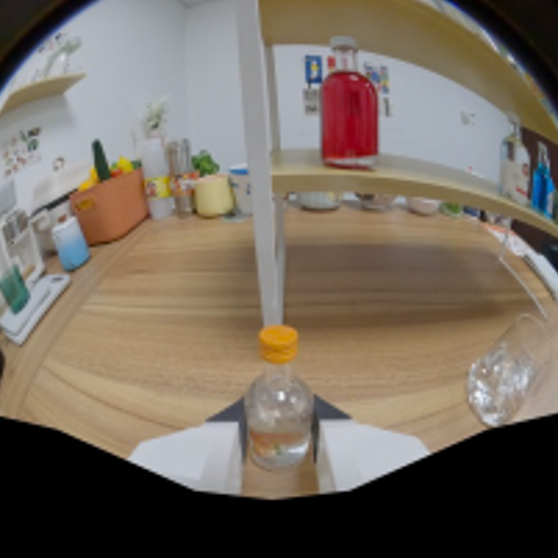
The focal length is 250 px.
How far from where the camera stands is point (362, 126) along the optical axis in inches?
4.55

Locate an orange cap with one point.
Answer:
(279, 340)

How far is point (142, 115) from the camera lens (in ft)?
3.128

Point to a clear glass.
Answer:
[506,373]

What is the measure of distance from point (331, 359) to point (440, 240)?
0.380 meters

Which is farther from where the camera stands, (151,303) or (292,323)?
(151,303)

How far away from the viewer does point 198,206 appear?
53.6cm

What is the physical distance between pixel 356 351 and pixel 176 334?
0.615 ft

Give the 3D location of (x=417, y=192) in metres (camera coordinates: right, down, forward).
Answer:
(0.083, -0.051, 0.121)

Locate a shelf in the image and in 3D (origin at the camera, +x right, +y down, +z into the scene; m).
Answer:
[406, 179], at (0.075, -0.058, 0.119)

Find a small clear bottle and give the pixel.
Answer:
[279, 417]

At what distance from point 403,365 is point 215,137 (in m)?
2.003

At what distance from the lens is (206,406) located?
0.566ft

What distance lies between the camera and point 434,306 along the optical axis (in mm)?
257

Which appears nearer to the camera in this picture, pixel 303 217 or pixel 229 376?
pixel 229 376

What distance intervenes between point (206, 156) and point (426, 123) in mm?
1817

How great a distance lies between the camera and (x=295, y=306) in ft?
0.897

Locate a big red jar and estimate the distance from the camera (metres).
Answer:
(348, 112), 0.111 metres

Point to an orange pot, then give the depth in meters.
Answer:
(109, 206), 0.432 meters

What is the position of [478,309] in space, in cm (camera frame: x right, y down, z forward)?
(27.2, 4.0, 24.1)

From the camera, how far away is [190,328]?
24.9cm

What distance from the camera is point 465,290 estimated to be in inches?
10.93

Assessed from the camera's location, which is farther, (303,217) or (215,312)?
(303,217)
